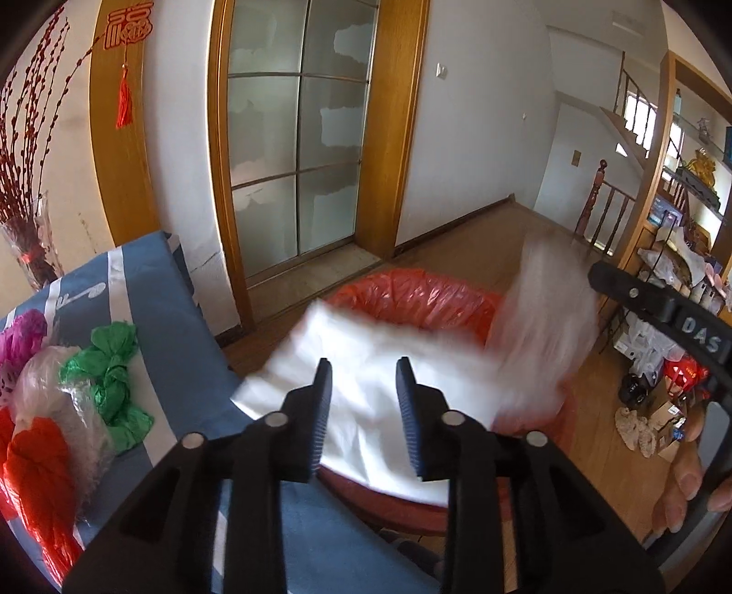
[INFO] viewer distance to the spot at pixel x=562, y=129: 328.3 cm.
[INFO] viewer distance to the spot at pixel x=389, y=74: 110.7 cm.
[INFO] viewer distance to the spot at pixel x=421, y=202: 171.2 cm.
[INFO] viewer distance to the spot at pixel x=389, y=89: 115.8 cm.
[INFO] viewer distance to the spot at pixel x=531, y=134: 272.0 cm.
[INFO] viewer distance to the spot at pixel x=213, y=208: 78.5 cm.
